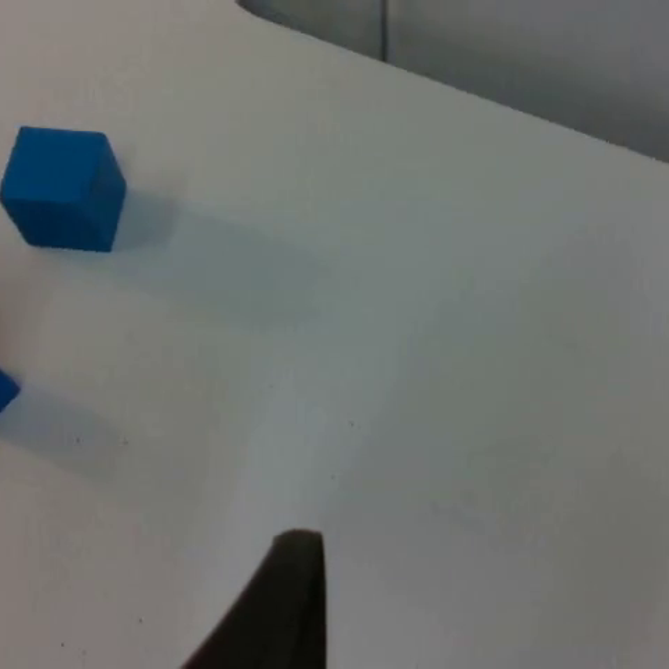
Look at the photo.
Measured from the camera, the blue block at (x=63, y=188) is 47 cm away.
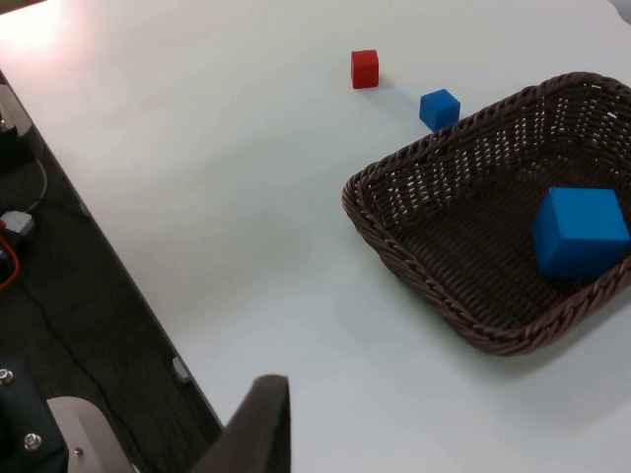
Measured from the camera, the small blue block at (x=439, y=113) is 60 cm away.
